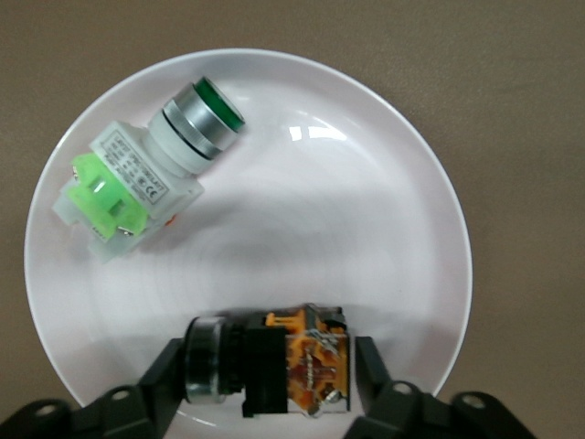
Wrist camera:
What's the distance from my viewpoint to the orange switch at (274,366) in centimeters? Just the number.
13.6
Estimate depth: pixel (452,179). (in centimeters) Just the number.
14.9
Kindly provide the distance between pixel (16,282) and pixel (452,179). (in centimeters) Just the number.
20.8
What's the spatial distance between the orange switch at (274,366) and pixel (541,190) in centimeters? Just the number.
13.1
